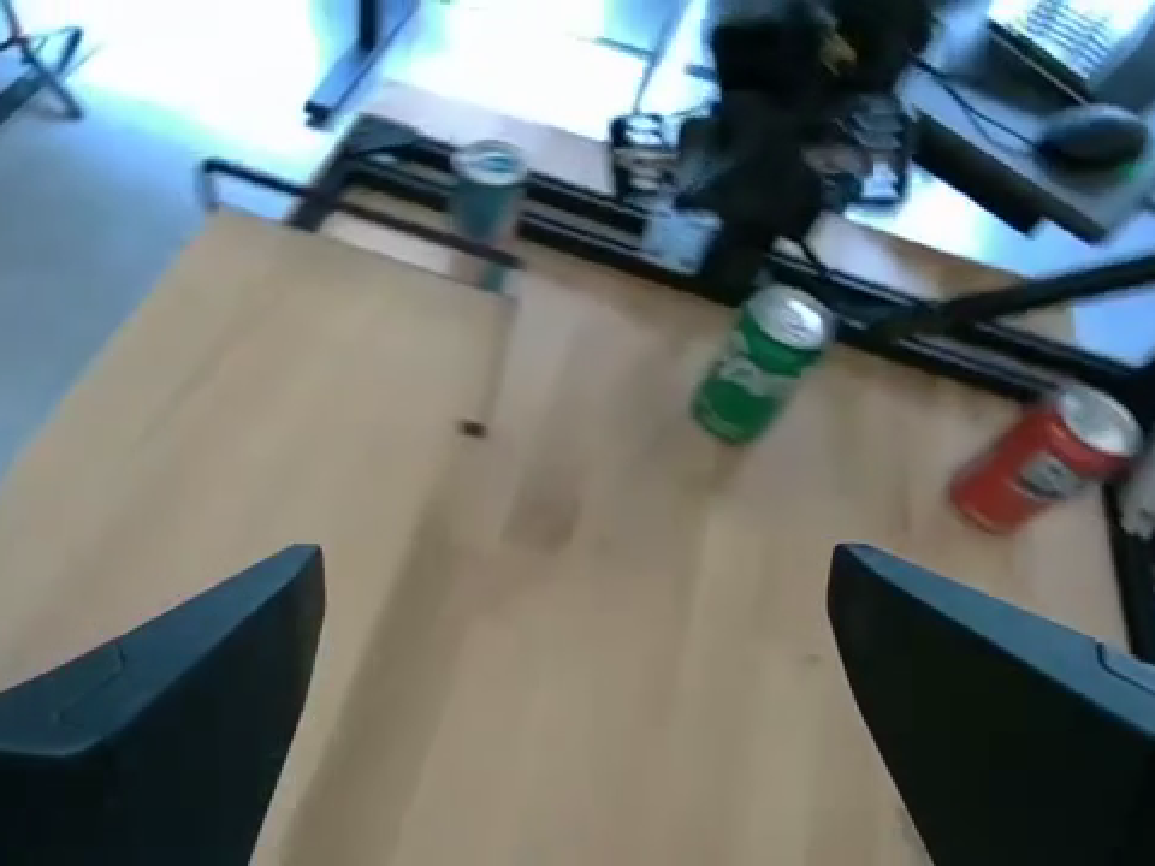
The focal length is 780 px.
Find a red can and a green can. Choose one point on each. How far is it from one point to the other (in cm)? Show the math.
Red can: at (1074, 441), depth: about 52.3 cm
Green can: at (780, 337), depth: about 52.9 cm
Offset in the image plane: about 21.0 cm
Depth offset = 52.9 - 52.3 = 0.6 cm
Straight-line distance = sqrt(offset in the image plane^2 + depth offset^2) = sqrt(21.0^2 + 0.6^2) = 21.0 cm
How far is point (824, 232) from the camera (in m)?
0.783
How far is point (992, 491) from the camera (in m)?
0.587
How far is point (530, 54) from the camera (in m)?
2.444
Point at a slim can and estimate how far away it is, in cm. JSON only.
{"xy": [492, 167], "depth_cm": 56.9}
